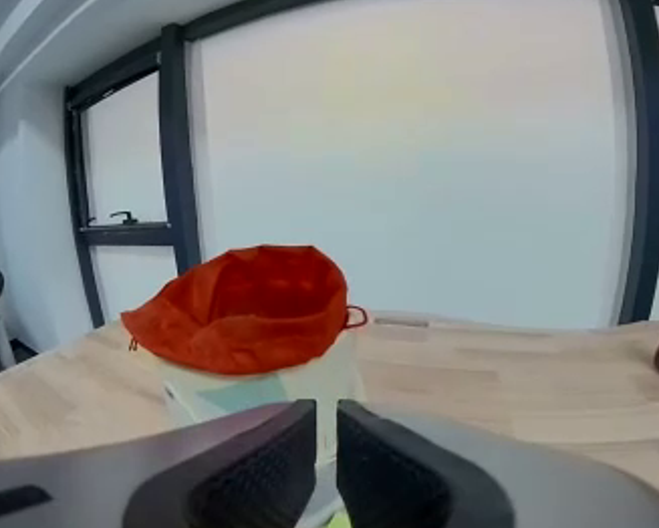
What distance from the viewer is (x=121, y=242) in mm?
1413

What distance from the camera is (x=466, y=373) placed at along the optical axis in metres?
0.462

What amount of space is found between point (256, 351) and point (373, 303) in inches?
36.68

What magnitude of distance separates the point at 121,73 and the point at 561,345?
76.76 inches

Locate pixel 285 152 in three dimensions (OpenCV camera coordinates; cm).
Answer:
(-16.1, -40.7, 105.8)

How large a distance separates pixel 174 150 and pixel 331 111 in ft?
2.177

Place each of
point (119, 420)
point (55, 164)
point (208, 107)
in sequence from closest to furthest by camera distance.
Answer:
point (119, 420) < point (208, 107) < point (55, 164)

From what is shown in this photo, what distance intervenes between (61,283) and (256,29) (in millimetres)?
1754

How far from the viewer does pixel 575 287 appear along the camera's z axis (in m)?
0.835

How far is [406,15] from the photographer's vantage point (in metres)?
0.803

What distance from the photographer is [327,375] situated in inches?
8.28

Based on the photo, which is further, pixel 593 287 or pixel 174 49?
pixel 174 49

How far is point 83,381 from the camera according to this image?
0.447 metres

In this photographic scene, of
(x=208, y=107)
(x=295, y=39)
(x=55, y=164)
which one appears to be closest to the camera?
(x=295, y=39)

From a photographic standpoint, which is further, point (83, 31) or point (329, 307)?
point (83, 31)

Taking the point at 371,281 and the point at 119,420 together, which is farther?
the point at 371,281

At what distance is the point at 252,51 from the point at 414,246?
0.953m

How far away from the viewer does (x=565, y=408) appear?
0.345 meters

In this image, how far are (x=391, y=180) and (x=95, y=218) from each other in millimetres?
1668

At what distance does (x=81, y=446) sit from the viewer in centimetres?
30.6

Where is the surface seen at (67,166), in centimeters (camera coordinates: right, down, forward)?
(-155.2, -56.5, 141.8)

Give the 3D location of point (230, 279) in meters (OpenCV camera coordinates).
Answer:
(-0.102, 0.016, 0.307)

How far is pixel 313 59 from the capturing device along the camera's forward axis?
940mm
